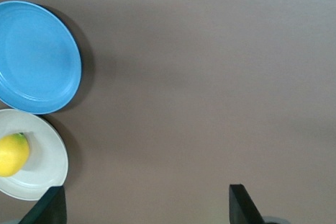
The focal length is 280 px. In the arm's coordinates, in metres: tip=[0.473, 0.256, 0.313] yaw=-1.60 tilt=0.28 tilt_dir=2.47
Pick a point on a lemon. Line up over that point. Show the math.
Lemon: at (9, 154)
Going straight down, the gripper lands at: (190, 61)
Error right in the image ≈ -0.317 m
Error up in the image ≈ -0.165 m
Image right, in the arm's axes = (cos(yaw), sin(yaw)) = (cos(-1.60), sin(-1.60)) = (-0.029, -1.000)
Image up, in the arm's axes = (-sin(yaw), cos(yaw)) = (1.000, -0.029)
Move = error right × image right + error up × image up = -0.317 × (-0.029, -1.000) + (-0.165) × (1.000, -0.029) = (-0.156, 0.322) m
Target = tip + move = (0.473, 0.256) + (-0.156, 0.322) = (0.317, 0.578) m
Length of the move = √((-0.156)² + 0.322²) = 0.358 m
Lined up before moving (within 0.02 m)? 0.358 ≥ 0.02, so no
